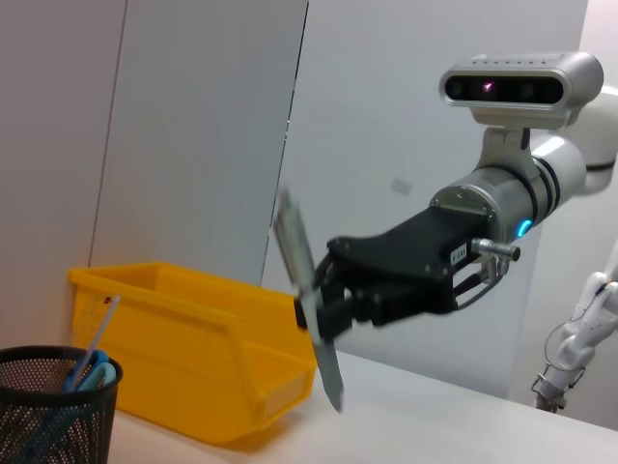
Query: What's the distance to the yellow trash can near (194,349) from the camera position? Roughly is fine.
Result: about 51 centimetres
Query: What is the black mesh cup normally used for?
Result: It is normally used for holding pens and other stationery.
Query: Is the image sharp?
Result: No, partly blurred by motion.
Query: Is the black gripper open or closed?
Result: It looks closed around a thin grey object.
